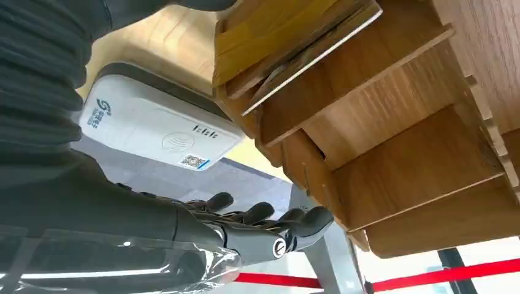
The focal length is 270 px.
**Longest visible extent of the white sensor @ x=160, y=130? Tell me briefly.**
Somewhere around 12.0 cm.

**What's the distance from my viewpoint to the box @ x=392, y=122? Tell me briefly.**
Maybe 18.1 cm.

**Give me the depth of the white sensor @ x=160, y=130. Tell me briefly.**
About 22.0 cm from the camera.

